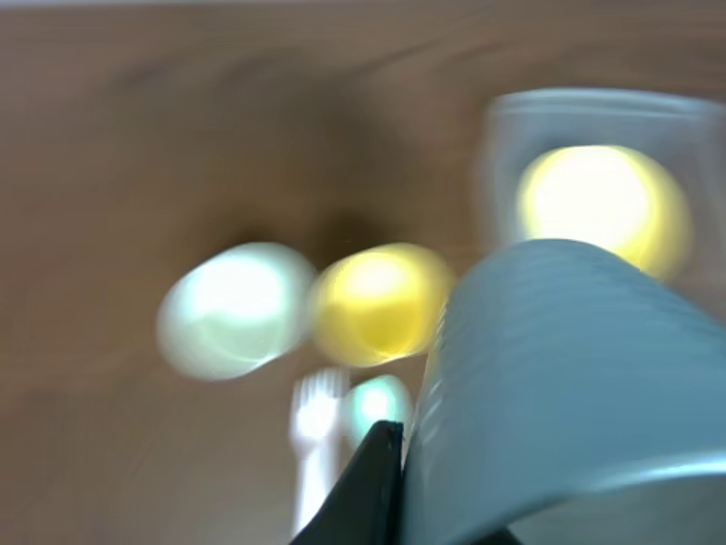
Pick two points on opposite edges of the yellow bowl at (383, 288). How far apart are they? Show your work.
True span ≈ 7.7 cm
Opposite edges: (369, 251), (395, 358)
Span in the image = sqrt((395 - 369)^2 + (358 - 251)^2) = 110 px
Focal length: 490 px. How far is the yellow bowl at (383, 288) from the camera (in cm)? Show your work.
Depth = focal length * true span / span in the image = 490 * 7.7 / 110 = 34.3 cm
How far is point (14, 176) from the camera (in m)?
0.392
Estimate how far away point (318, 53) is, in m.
0.475
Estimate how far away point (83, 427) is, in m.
0.352
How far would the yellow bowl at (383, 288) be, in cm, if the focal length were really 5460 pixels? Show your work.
Depth = focal length * true span / span in the image = 5460 * 7.7 / 110 = 382.2 cm
